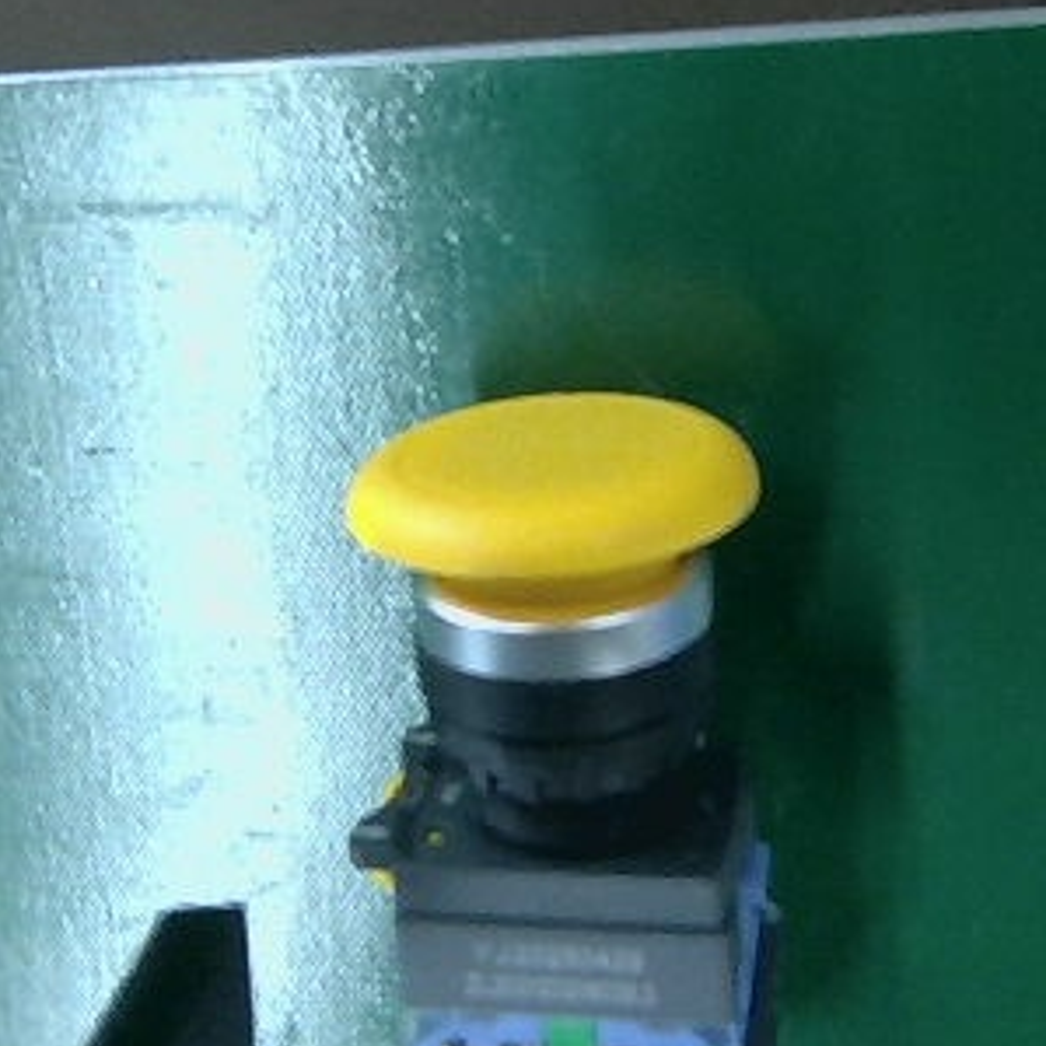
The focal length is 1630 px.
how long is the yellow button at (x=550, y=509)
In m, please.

0.039

